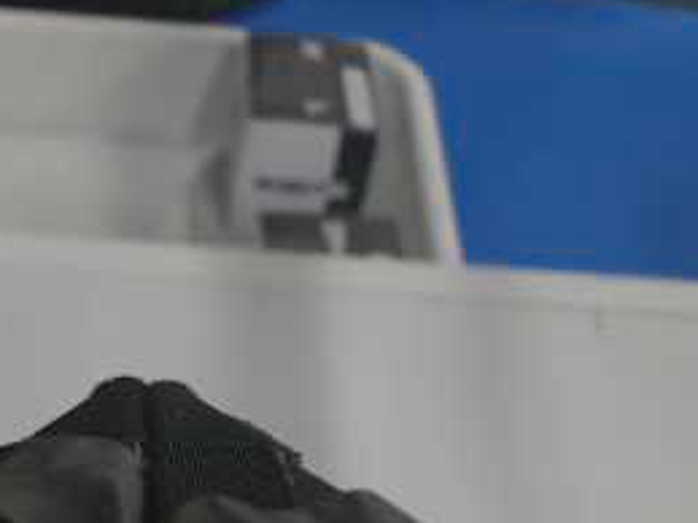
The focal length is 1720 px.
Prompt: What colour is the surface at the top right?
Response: Blue

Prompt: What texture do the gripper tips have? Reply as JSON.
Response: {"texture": "fine ridges"}

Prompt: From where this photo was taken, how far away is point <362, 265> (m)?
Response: Close to 0.517 metres.

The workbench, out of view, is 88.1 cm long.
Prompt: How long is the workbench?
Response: The workbench is 88.1 cm long.

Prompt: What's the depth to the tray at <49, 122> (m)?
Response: 0.660 metres.

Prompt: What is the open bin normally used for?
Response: Holding or storing items

